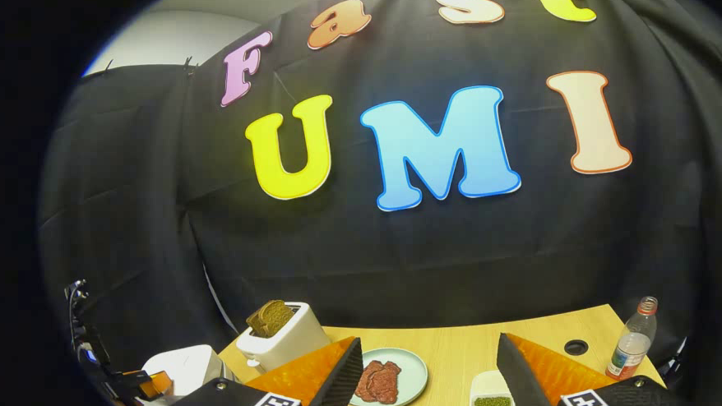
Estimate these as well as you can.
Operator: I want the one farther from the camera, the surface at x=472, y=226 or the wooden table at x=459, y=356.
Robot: The surface at x=472, y=226.
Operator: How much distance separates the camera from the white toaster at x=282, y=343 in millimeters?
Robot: ~454 millimeters.
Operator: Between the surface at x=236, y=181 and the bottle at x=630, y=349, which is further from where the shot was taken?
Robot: The surface at x=236, y=181.
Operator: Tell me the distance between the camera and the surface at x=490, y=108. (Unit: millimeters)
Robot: ~512 millimeters.
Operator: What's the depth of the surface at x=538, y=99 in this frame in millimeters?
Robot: ~460 millimeters.
